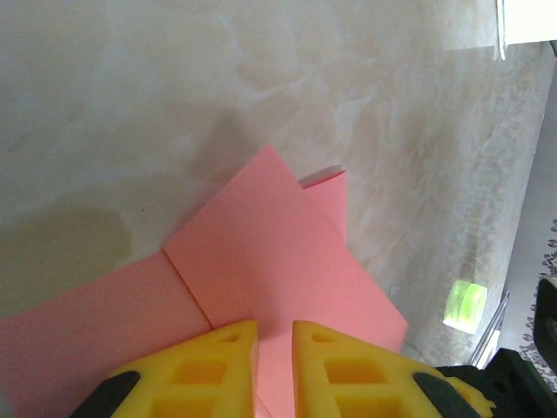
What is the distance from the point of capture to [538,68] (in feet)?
1.134

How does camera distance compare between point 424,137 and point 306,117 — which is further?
point 424,137

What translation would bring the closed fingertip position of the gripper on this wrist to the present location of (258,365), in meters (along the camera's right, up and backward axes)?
(-0.005, -0.011, -0.006)

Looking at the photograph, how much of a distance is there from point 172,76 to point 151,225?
0.095ft

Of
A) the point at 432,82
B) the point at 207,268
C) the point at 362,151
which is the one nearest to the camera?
the point at 207,268

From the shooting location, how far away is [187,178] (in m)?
0.071

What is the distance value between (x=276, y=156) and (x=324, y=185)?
2.4 centimetres

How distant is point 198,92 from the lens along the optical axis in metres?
0.069

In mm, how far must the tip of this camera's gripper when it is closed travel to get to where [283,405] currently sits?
37

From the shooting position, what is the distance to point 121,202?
0.204 ft

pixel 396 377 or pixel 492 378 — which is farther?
pixel 492 378

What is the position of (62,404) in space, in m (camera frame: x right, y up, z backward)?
(-0.039, -0.035, -0.062)

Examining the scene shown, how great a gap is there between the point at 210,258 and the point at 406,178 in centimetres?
11.1

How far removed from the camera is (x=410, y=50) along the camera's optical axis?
0.435 feet

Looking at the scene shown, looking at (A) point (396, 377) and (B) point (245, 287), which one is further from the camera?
(B) point (245, 287)

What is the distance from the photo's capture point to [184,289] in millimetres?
77

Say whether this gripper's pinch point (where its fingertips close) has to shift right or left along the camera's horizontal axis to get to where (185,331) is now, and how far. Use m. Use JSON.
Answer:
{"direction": "left", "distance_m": 0.021}

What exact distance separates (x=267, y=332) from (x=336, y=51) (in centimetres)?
8.4

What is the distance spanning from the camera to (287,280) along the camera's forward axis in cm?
10.3

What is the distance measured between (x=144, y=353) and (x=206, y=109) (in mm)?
53

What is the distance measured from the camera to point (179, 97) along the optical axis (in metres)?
0.066

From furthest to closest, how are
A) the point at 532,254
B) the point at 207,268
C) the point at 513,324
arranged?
the point at 513,324 → the point at 532,254 → the point at 207,268

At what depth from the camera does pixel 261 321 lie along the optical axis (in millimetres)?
98

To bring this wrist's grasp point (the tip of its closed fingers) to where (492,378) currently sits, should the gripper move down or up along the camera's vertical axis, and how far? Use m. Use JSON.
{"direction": "down", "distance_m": 0.048}

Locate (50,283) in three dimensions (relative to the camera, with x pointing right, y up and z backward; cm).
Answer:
(-3.7, -1.2, -5.6)

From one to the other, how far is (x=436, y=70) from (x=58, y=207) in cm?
16.2

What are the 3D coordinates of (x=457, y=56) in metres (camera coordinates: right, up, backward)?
(0.093, 0.079, -0.171)
